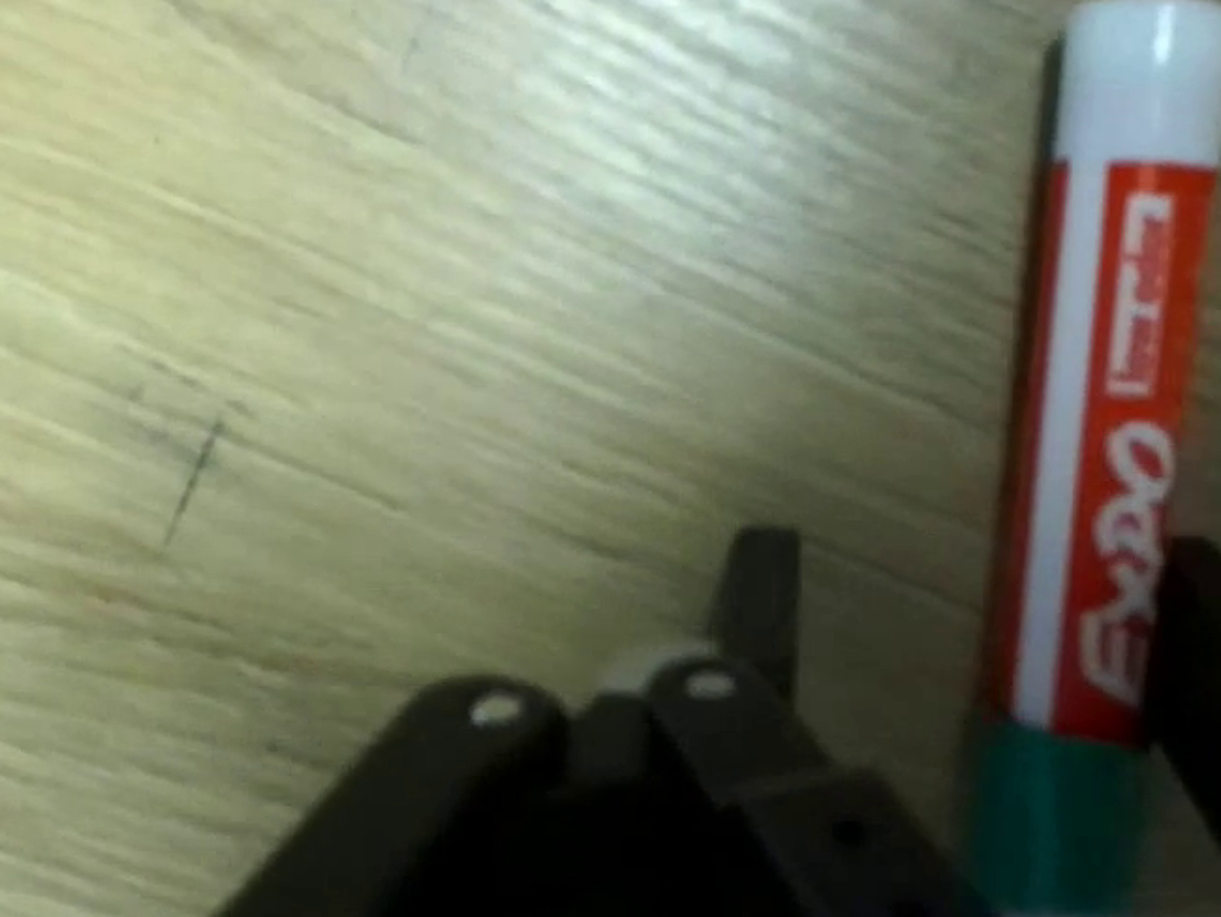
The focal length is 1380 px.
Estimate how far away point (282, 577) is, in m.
0.17
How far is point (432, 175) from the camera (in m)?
0.16
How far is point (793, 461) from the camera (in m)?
0.17
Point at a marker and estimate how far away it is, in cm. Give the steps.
Pixel: (1144, 70)
Opposite edges: (1011, 442), (1177, 463)
Span in pixels = √((1177 - 1011)² + (463 - 442)²) = 167 px
Actual span ≈ 1.8 cm
Distance = focal length × actual span / span in pixels = 1380 × 1.8 / 167 = 14.9 cm
